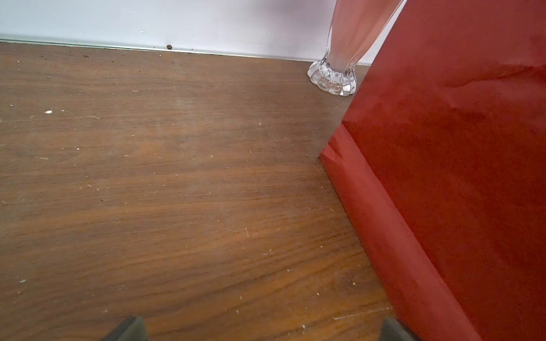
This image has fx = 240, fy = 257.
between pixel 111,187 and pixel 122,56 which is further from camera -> Pixel 122,56.
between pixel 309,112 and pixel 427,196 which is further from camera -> Pixel 309,112.
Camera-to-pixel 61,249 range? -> 16.7 cm.
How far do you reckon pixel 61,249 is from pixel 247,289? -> 14.1 cm.
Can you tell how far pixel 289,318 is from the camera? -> 18.2 cm.
